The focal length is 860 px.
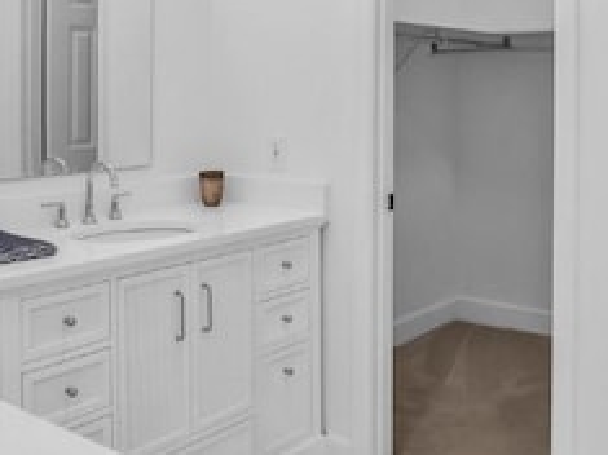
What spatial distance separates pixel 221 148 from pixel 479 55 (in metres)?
1.82

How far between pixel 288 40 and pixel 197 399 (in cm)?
125

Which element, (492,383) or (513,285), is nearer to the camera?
(492,383)

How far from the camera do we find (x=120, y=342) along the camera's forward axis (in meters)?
2.39

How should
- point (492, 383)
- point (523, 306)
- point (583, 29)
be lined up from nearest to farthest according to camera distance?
1. point (583, 29)
2. point (492, 383)
3. point (523, 306)

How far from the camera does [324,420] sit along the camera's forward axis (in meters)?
3.08

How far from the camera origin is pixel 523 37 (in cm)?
416

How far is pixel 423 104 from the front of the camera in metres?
4.32

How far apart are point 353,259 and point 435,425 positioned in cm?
87

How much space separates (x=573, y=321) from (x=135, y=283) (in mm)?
1212

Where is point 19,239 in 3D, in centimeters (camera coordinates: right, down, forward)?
(-79, 2, 243)

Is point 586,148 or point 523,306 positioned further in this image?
point 523,306

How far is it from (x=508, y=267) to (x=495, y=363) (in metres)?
0.65

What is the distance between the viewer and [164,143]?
10.2 feet

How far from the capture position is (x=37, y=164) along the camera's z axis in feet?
8.96

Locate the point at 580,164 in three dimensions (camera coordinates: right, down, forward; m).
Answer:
(0.77, -0.18, 2.35)

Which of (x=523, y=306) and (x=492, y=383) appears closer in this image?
(x=492, y=383)

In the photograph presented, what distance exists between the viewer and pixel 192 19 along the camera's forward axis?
10.3 feet

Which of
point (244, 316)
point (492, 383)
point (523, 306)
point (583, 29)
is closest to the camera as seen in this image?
point (583, 29)

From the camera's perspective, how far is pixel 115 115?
2.93m

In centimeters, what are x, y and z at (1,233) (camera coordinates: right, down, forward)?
(-85, 1, 247)

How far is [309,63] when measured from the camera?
294cm

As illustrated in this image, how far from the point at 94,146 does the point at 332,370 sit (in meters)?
1.11
